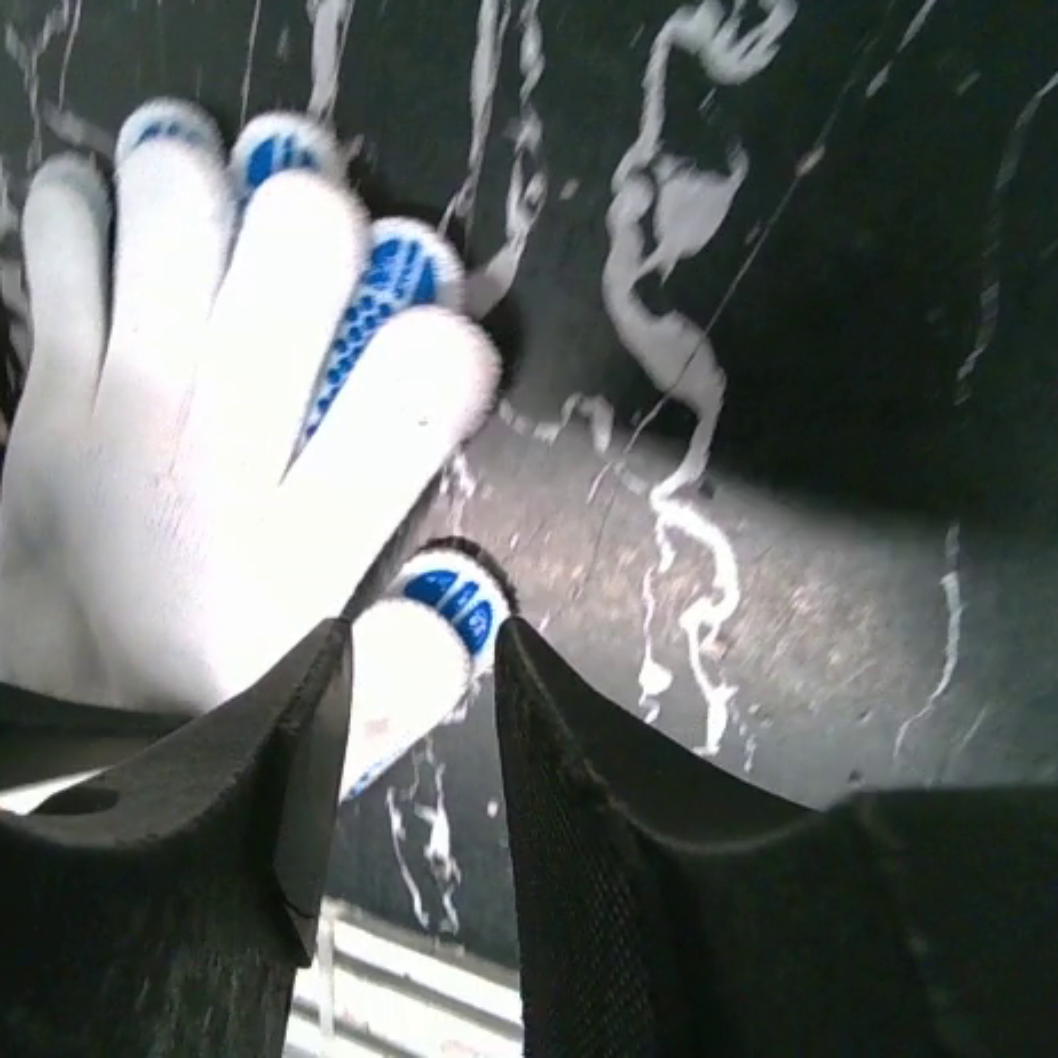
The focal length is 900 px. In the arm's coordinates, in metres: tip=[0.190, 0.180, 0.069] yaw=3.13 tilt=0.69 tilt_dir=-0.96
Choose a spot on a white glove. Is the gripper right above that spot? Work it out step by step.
White glove: pixel (170, 553)
Going straight down, the gripper lands at: (543, 532)
Error right in the picture ≈ -0.093 m
Error up in the picture ≈ -0.015 m
Picture right, in the arm's axes = (cos(yaw), sin(yaw)) = (cos(3.13), sin(3.13)) = (-1.000, 0.012)
Picture up, in the arm's axes = (-sin(yaw), cos(yaw)) = (-0.012, -1.000)
Move = error right × picture right + error up × picture up = -0.093 × (-1.000, 0.012) + (-0.015) × (-0.012, -1.000) = (0.093, 0.014) m
Goal = tip + move = (0.190, 0.180) + (0.093, 0.014) = (0.283, 0.194) m
Distance to move = √(0.093² + 0.014²) = 0.094 m
Lined up (within 0.02 m)? 0.094 ≥ 0.02, so no
